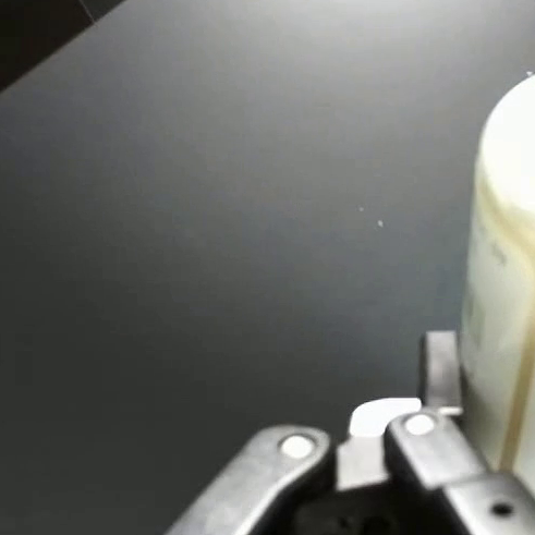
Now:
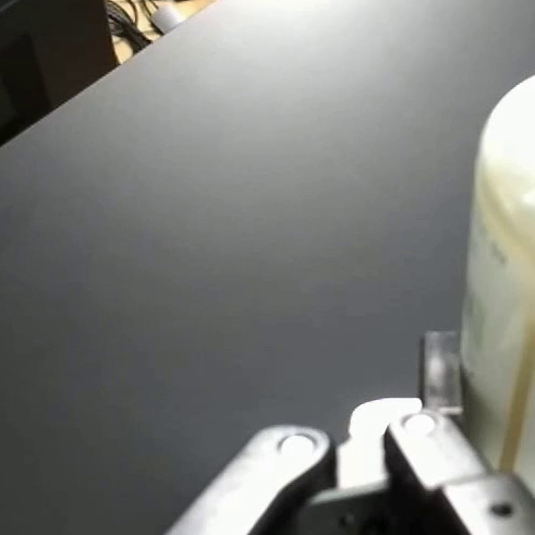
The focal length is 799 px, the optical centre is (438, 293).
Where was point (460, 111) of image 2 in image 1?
[338, 152]
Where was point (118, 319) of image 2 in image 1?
out of view
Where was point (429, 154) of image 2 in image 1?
[288, 208]
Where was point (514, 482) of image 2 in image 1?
on the gripper
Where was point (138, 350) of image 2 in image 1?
out of view
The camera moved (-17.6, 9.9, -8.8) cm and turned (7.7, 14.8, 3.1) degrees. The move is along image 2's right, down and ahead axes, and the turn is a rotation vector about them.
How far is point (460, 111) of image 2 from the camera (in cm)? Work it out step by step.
Same point in image 1: (338, 152)
Lens distortion: small
Corrected for the turn = (338, 152) rotated by (-7.7, -14.8, -3.1) degrees = (114, 267)
Disparity in x = 114 - 460 = -346 px
Pixels from centre = 114 - 438 = -324 px
Depth = (focal length * move right - pixels from centre * move ahead) / disparity = (799 * (-17.6) - (-324) * (-8.8)) / (-346) = (-14062.4 - 2851.2) / (-346) = -16913.6 / (-346) = 48.9 cm
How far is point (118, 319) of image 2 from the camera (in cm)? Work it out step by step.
Same point in image 1: out of view, so can't triangulate
Depth: about 38.0 cm
